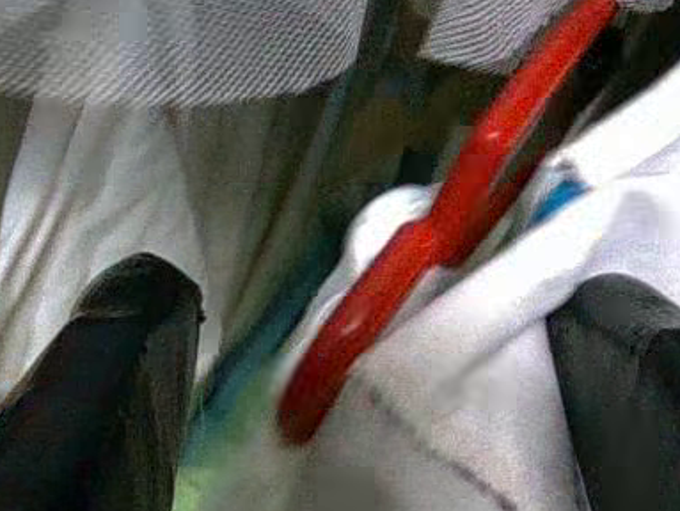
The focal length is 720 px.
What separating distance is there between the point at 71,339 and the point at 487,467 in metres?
0.05

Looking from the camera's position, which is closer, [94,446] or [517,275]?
[94,446]

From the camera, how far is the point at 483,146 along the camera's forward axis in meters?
0.10

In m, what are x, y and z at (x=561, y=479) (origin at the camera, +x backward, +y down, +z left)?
(-0.093, 0.029, -0.028)

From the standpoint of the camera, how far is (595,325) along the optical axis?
0.284 ft

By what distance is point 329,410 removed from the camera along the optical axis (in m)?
0.10

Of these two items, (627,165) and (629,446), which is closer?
(629,446)

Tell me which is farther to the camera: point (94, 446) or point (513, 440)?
point (513, 440)

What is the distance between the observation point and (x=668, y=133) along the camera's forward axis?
11.1 cm

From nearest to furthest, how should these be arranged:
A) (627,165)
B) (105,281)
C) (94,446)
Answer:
(94,446) → (105,281) → (627,165)

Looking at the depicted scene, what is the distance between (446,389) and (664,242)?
1.57 inches

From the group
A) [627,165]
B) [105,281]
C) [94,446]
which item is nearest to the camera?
[94,446]

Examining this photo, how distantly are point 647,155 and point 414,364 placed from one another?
48mm

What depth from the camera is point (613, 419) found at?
3.24 inches

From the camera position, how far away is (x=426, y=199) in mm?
104

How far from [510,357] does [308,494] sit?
0.03 meters

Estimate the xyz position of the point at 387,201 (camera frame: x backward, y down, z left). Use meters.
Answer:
(-0.106, -0.008, -0.007)

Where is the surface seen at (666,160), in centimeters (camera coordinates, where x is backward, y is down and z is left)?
(-10.8, -1.4, -4.8)

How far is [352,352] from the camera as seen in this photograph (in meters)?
0.10

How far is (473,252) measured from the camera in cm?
10.5

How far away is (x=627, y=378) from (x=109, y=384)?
54 mm

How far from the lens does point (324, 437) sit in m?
0.10

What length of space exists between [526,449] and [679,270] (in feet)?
0.12
